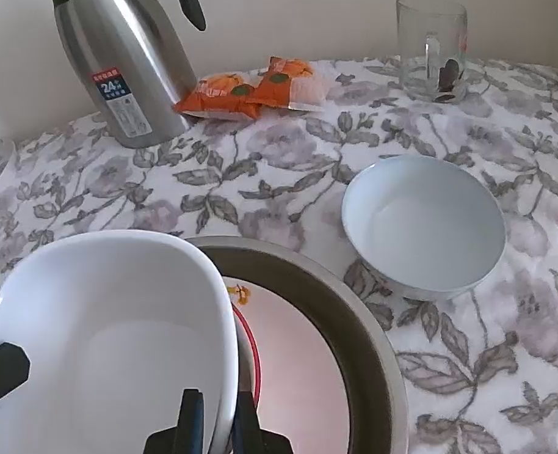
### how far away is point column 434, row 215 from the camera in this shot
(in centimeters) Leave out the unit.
26.7

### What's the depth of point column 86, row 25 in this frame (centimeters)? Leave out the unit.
32.5

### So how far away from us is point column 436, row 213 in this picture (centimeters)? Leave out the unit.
26.7

